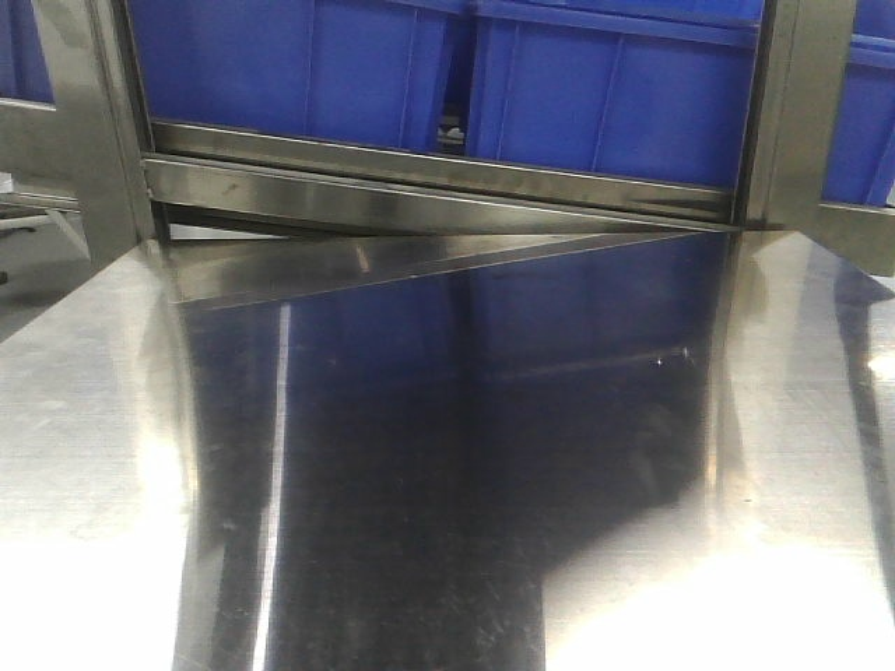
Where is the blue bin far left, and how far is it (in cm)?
(24, 67), 69.7 cm
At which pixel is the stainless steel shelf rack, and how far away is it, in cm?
(91, 185), 63.8 cm
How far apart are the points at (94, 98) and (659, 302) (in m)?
0.60
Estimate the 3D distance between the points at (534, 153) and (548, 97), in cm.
5.6
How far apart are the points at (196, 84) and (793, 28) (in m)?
0.57
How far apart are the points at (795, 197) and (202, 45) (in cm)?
59.6
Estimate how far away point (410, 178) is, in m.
0.69
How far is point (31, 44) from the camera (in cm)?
69.4
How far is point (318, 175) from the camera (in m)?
0.68
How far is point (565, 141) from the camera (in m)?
0.71
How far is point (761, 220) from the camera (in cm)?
65.7
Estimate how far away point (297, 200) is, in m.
0.65
